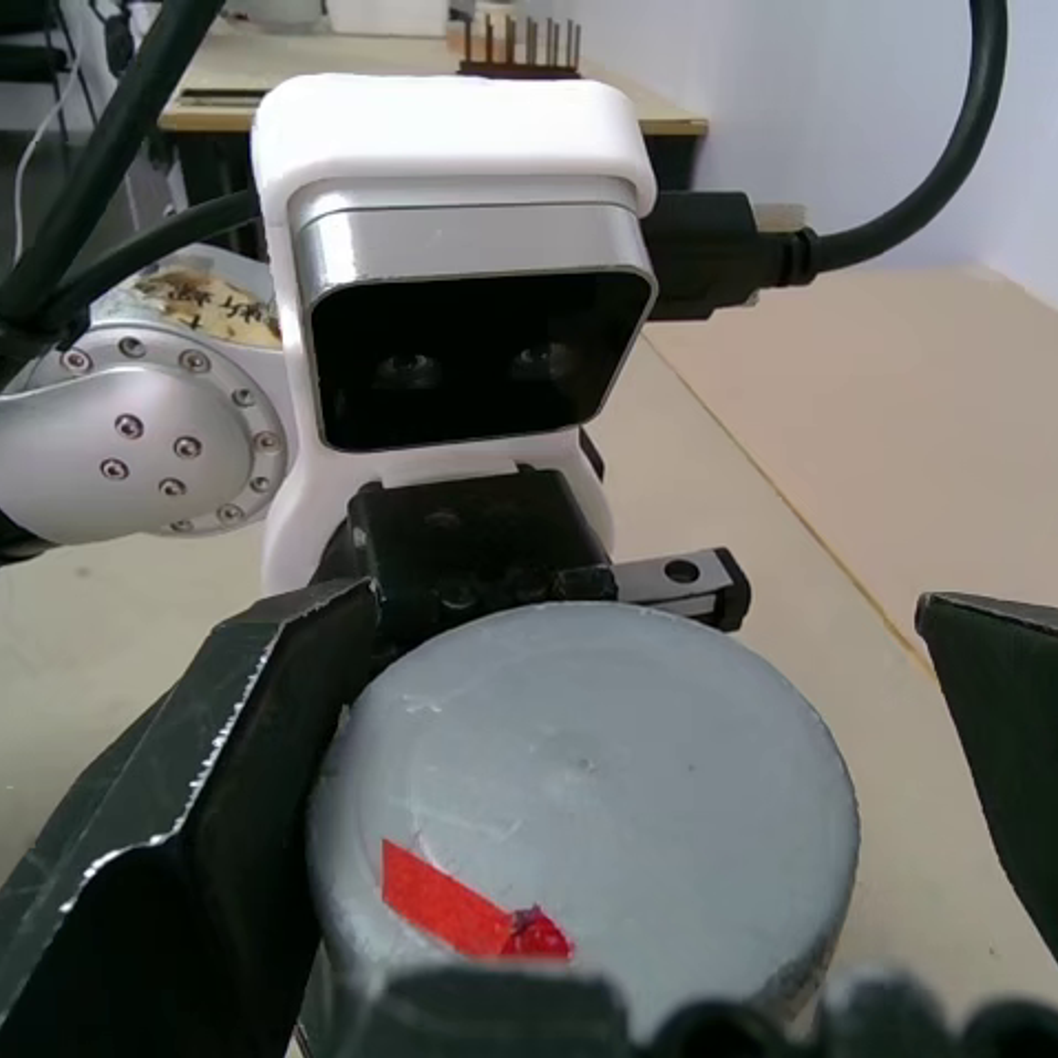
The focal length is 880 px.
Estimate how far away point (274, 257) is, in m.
0.104
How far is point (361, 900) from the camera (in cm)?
6.8
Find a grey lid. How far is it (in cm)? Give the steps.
Location: (582, 798)
Edges: (323, 767), (855, 857)
Size in pixels = sqrt((855 - 323)^2 + (857 - 767)^2) = 540 px
True size ≈ 4.8 cm
Distance from the camera = focal length * true size / size in pixels = 880 * 4.8 / 540 = 7.8 cm
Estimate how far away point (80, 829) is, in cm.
5.8
